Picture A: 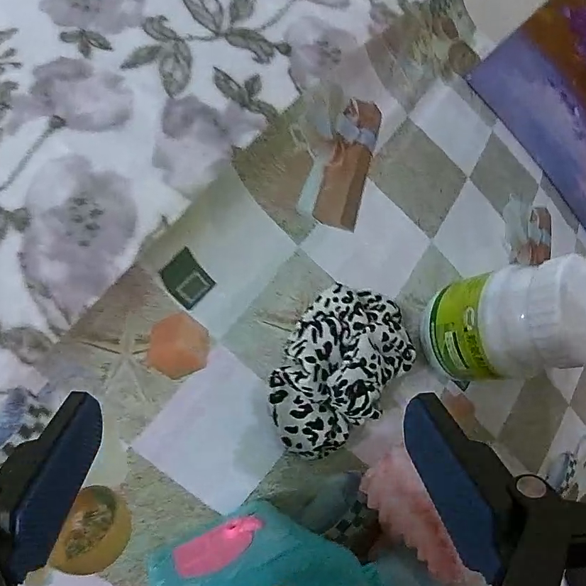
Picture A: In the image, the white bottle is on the right.
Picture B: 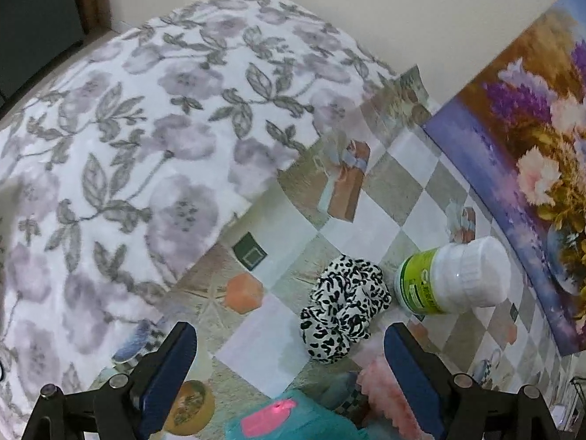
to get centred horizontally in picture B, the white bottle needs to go left.
